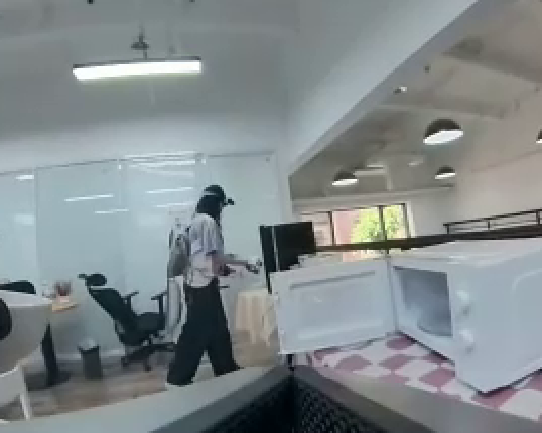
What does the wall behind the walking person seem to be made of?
It seems to be made of glass panels.

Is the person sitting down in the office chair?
No, the person is on their feet.

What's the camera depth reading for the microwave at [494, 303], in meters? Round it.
about 0.4 m

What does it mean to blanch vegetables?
Boil briefly, then cool in ice water

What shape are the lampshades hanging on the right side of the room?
They are dome-shaped.

